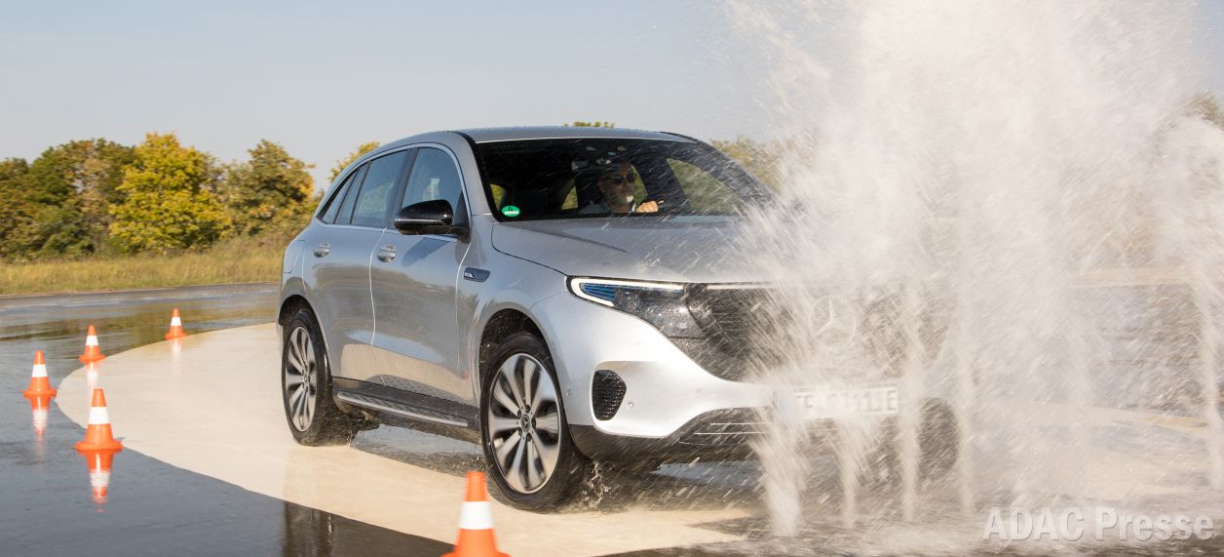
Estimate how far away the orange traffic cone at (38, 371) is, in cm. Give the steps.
Endpoints: (42, 350), (28, 398)
Physical size ≈ 39.7 cm
Size in pixels = √((42 − 28)² + (398 − 350)²) = 50 px
Focal length ≈ 1520 px
Depth = focal length × physical size / size in pixels = 1520 × 39.7 / 50 = 1206.9 cm
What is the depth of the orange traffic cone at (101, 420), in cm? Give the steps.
Endpoints: (99, 387), (99, 452)
Physical size ≈ 38.8 cm
Size in pixels = 452 − 387 = 65 px
Depth = focal length × physical size / size in pixels = 1520 × 38.8 / 65 = 907.3 cm
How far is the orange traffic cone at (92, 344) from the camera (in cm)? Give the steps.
Endpoints: (92, 324), (92, 363)
Physical size ≈ 40.3 cm
Size in pixels = 363 − 324 = 39 px
Depth = focal length × physical size / size in pixels = 1520 × 40.3 / 39 = 1570.7 cm
